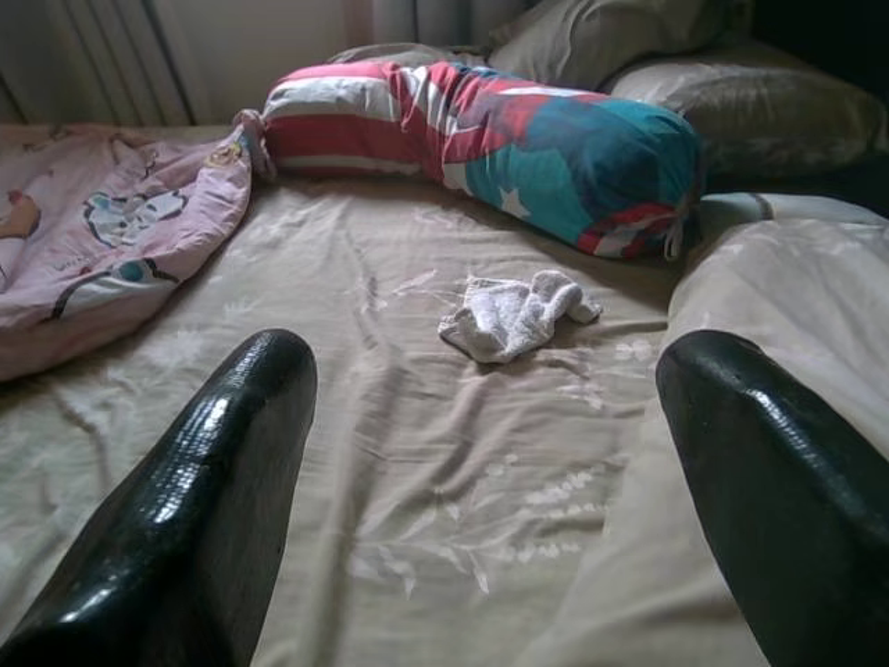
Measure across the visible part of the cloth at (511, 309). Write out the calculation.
True size ~ 17.3 cm
Endpoints: (447, 341), (571, 280)
Size in the image = sqrt((571 - 447)**2 + (341 - 280)**2) = 138 px
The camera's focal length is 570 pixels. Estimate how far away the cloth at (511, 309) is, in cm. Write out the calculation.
Distance = focal length * true size / size in the image = 570 * 17.3 / 138 = 71.5 cm
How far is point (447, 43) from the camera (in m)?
1.36
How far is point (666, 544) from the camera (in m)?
0.34
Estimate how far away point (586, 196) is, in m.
0.73
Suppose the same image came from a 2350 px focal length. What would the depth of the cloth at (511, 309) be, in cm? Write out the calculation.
Distance = focal length * true size / size in the image = 2350 * 17.3 / 138 = 294.6 cm
